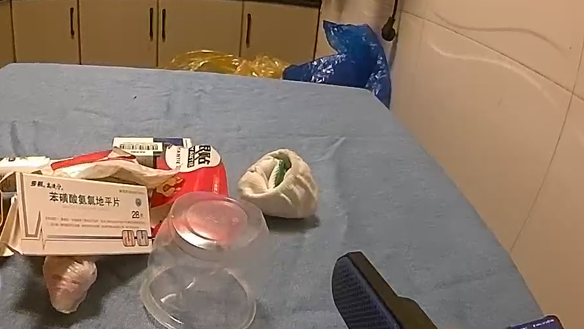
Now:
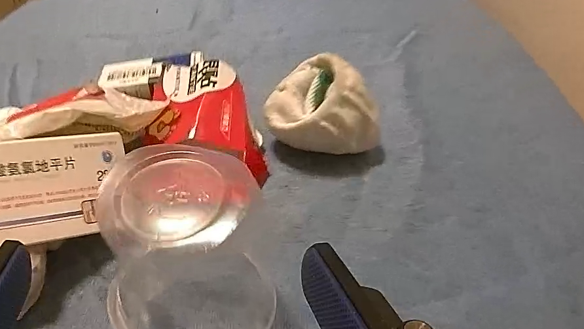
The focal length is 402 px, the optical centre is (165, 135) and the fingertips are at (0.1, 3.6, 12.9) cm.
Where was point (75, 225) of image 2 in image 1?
[117, 246]
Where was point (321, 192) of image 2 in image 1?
[278, 241]
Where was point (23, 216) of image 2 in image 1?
[86, 234]
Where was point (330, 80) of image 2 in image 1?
[288, 168]
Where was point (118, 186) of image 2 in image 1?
[182, 211]
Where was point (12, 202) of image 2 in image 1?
[80, 223]
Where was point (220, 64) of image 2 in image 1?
[211, 148]
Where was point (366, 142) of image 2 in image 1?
[307, 212]
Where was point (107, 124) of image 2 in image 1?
[131, 180]
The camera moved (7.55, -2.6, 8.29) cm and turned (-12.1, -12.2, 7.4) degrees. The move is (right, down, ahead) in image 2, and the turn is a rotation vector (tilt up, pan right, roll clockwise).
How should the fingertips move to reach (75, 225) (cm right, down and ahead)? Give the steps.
In image 1: (117, 246)
Lens distortion: small
Corrected for the turn = (117, 246) rotated by (12.1, 12.2, -7.4) degrees = (212, 158)
Shift in x = 212 − 75 = 137 px
Pixels from centre = 212 − 165 = 47 px
Depth = (focal length × move right − pixels from centre × move ahead) / shift = (402 × 7.55 − 47 × 8.29) / 137 = (3035.1 − 389.63) / 137 = 2645.47 / 137 = 19.3 cm
Right of the camera ≈ -4.5 cm
Down from the camera ≈ 4.5 cm
From the fingertips = (right, down, depth) − fingertips = (-4.5, 4.5, 19.3) − (0.1, 3.6, 12.9) = (-4.6, 0.9, 6.4) cm
Between the fingers? no
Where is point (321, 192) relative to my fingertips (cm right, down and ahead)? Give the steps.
In image 1: (278, 241)
Lens distortion: small
Corrected for the turn = (278, 241) rotated by (12.1, 12.2, -7.4) degrees = (381, 137)
Shift in x = 381 − 321 = 60 px
Pixels from centre = 381 − 165 = 216 px
Depth = (focal length × move right − pixels from centre × move ahead) / shift = (402 × 7.55 − 216 × 8.29) / 60 = (3035.1 − 1790.64) / 60 = 1244.46 / 60 = 20.7 cm
Right of the camera ≈ 8.6 cm
Down from the camera ≈ 3.1 cm
From the fingertips = (right, down, depth) − fingertips = (8.6, 3.1, 20.7) − (0.1, 3.6, 12.9) = (8.5, -0.5, 7.8) cm
Between the fingers? no
